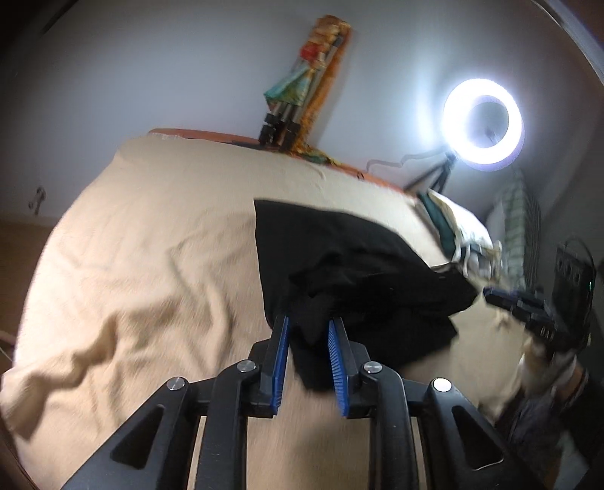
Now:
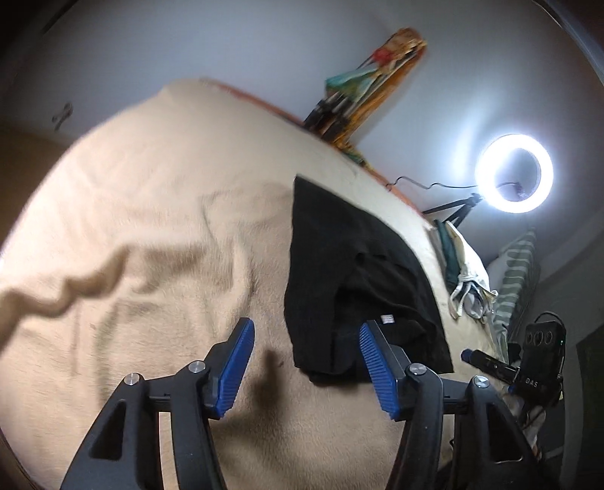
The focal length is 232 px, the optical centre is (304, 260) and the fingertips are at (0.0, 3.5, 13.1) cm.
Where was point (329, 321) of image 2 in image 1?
[313, 329]
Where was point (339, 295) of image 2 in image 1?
[321, 303]
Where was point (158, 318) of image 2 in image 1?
[154, 369]
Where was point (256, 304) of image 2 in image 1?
[239, 335]
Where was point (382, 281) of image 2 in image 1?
[365, 275]
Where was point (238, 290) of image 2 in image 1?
[218, 327]
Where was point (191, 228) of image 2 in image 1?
[164, 283]
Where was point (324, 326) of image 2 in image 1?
[309, 336]
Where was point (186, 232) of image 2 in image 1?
[160, 288]
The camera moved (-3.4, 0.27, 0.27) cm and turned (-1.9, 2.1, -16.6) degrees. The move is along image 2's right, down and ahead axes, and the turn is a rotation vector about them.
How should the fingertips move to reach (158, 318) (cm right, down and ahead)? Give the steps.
Same point in image 1: (154, 369)
Lens distortion: too large to triangulate
Depth ≈ 11.1 cm
Right of the camera ≈ -8.4 cm
Down from the camera ≈ 3.4 cm
Offset = (right, down, depth) − fingertips = (-8.4, 3.4, 11.1) − (0.0, 3.5, 13.1) = (-8.4, -0.1, -2.0) cm
Is that point where the fingertips would close? no
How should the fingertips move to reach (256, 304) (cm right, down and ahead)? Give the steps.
Same point in image 1: (239, 335)
Lens distortion: too large to triangulate
Depth ≈ 15.7 cm
Right of the camera = (x − centre x) × depth ÷ focal length = (256 − 304) × 15.7 ÷ 232 = -3.2 cm
Down from the camera = (y − centre y) × depth ÷ focal length = (304 − 260) × 15.7 ÷ 232 = 3.0 cm
Offset = (right, down, depth) − fingertips = (-3.2, 3.0, 15.7) − (0.0, 3.5, 13.1) = (-3.2, -0.5, 2.6) cm
Is that point where the fingertips would close? no
